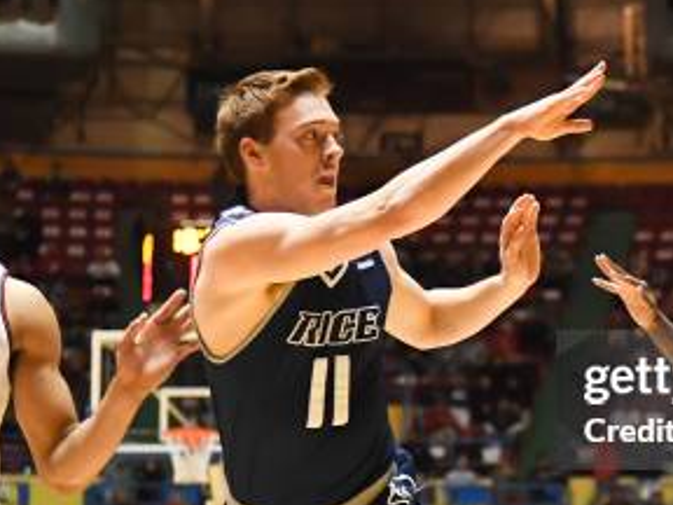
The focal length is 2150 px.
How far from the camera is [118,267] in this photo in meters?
28.6

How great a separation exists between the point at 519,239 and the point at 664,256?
23.3 meters

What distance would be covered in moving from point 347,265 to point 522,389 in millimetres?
20390

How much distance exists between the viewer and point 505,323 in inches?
1086

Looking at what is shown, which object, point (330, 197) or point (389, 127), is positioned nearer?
point (330, 197)

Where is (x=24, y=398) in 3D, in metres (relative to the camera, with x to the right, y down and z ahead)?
(-0.86, 0.40, 5.98)

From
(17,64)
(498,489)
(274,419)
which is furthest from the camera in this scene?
(17,64)

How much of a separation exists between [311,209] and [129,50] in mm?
24869

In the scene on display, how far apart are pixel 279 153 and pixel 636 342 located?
19.0 m

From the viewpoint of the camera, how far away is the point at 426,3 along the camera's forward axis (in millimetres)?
30221

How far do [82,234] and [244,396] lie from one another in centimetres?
2373

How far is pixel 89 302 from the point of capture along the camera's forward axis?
27567mm

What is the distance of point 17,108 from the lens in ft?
100

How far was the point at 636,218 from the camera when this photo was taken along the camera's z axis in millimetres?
29972

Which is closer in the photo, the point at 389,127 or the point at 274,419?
the point at 274,419

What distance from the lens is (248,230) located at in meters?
5.63

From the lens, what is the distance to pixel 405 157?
98.9 feet

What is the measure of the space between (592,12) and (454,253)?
4051 mm

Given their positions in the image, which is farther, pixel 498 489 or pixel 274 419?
pixel 498 489

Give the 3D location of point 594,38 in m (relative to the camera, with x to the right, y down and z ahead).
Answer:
(3.62, -3.00, 30.08)

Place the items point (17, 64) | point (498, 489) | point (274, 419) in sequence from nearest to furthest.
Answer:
1. point (274, 419)
2. point (498, 489)
3. point (17, 64)

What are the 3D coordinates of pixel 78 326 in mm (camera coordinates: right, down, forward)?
(-3237, 923, 27213)

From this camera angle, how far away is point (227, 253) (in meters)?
5.65
